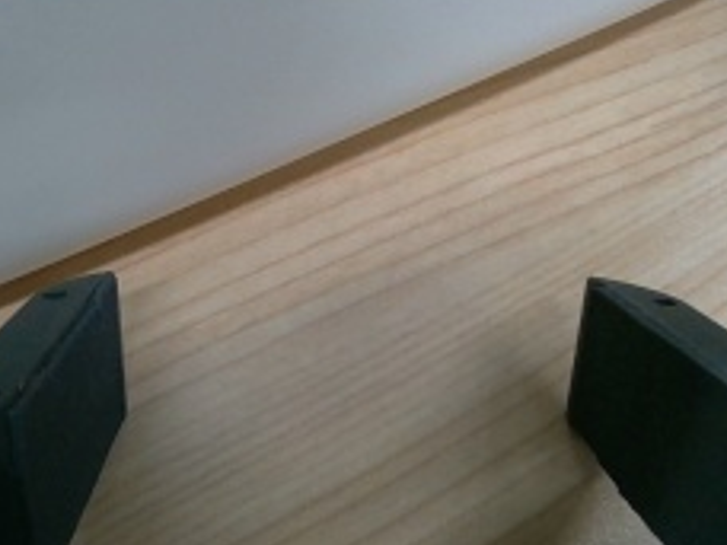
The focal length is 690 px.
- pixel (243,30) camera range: 3 in.
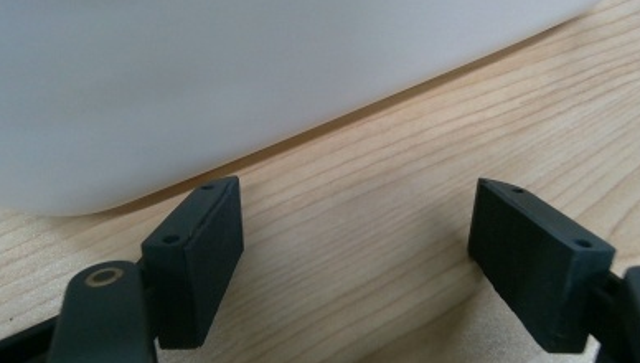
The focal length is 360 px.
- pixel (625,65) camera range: 6 in.
